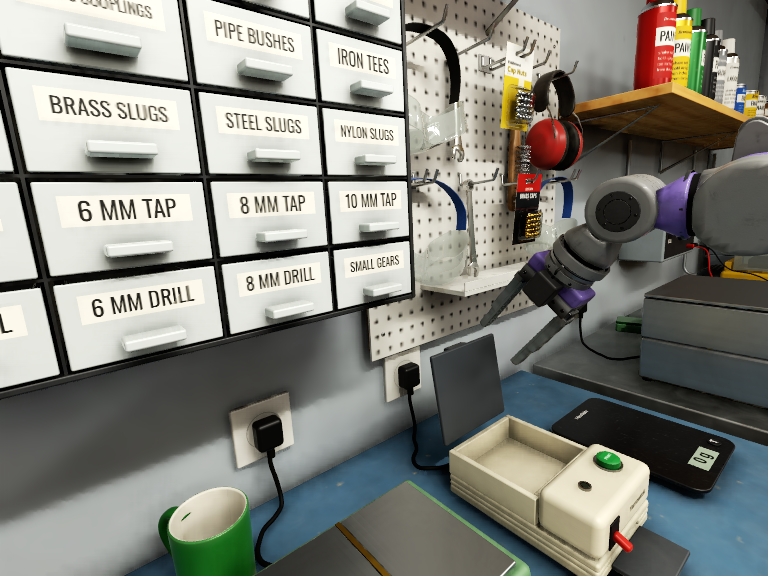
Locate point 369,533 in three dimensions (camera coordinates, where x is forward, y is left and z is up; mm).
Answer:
(402, 15, -248)

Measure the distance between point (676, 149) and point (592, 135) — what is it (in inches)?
27.33

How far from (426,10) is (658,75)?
0.492 m

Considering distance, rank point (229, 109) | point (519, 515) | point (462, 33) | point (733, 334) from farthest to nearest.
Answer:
point (733, 334) → point (462, 33) → point (519, 515) → point (229, 109)

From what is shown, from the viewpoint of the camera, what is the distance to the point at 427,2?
0.622 meters

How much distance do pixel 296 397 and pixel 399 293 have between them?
0.820 feet

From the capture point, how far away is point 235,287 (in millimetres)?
336

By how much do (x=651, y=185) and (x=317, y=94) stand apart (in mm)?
337

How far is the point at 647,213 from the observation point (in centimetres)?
39.0

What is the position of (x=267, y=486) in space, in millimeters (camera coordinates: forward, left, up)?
(573, 167, -285)

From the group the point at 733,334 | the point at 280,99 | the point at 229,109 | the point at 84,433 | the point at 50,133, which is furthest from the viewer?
the point at 733,334

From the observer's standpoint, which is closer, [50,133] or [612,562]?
[50,133]

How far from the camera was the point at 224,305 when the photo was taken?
0.359 metres

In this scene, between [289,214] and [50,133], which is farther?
[289,214]

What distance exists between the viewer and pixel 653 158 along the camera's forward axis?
1.355m

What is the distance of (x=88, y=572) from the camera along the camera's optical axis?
1.458ft

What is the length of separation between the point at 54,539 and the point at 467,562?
0.428m

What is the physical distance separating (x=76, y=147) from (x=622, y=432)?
78.6 cm

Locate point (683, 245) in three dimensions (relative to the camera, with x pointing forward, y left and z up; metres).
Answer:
(1.271, -0.955, 0.135)

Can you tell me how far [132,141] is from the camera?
27.8 centimetres

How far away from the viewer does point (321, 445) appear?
0.625m

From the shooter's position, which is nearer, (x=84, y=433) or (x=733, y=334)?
(x=84, y=433)

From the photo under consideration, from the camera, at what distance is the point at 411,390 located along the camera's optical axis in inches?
27.48
